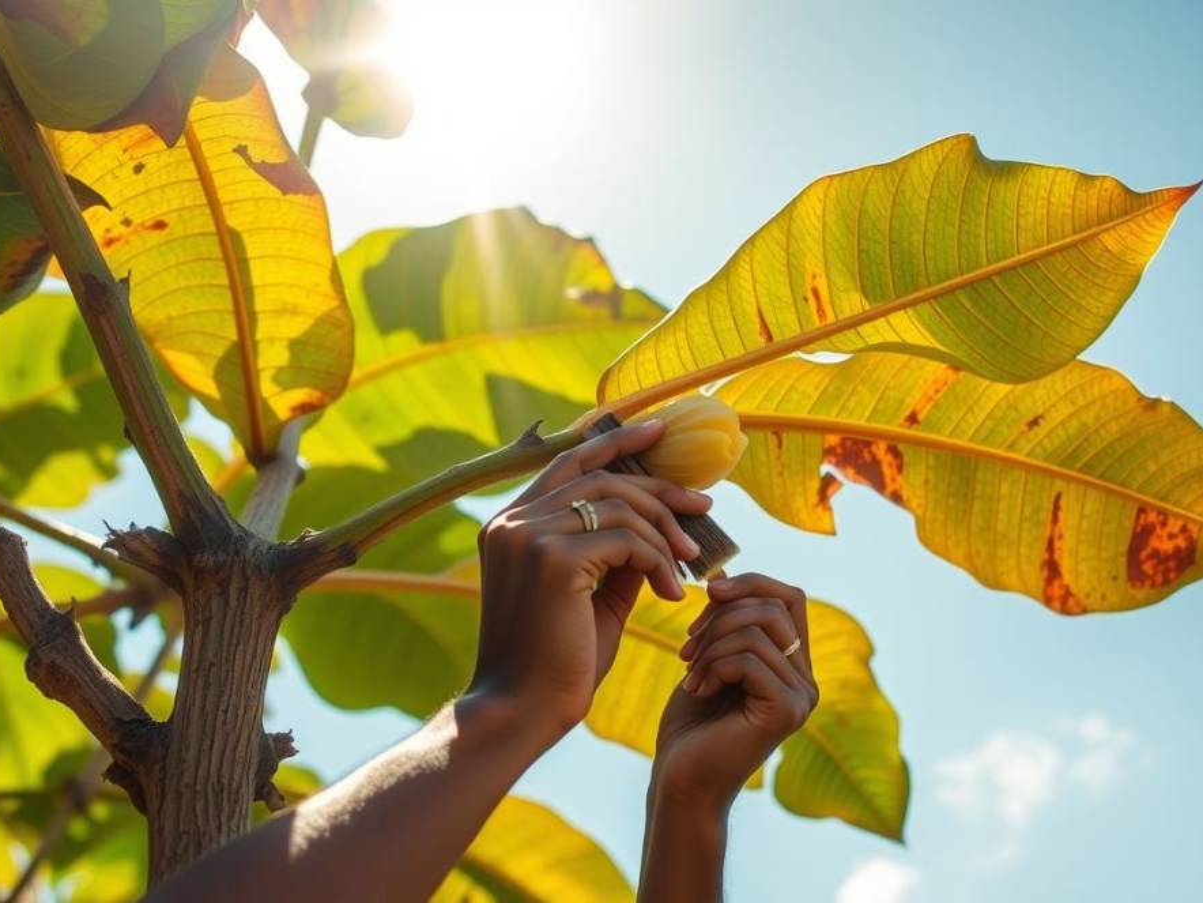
(1) Let me know the length of the leaf midrib near column 866, row 316. (Unit: cm) Tell me briefly.
Solution: The maximum extent of the leaf midrib near column 866, row 316 is roughly 39 cm.
(2) From the camera, how far is the leaf midrib near column 866, row 316? (Unit: cm) Tell me briefly.
Solution: The leaf midrib near column 866, row 316 has a depth from the camera of 110 cm.
(3) Could you estimate how far the tree branch near column 442, row 492 is from the camera? (Unit: cm) Tell me briefly.
Solution: From the lens, the tree branch near column 442, row 492 is about 92 cm away.
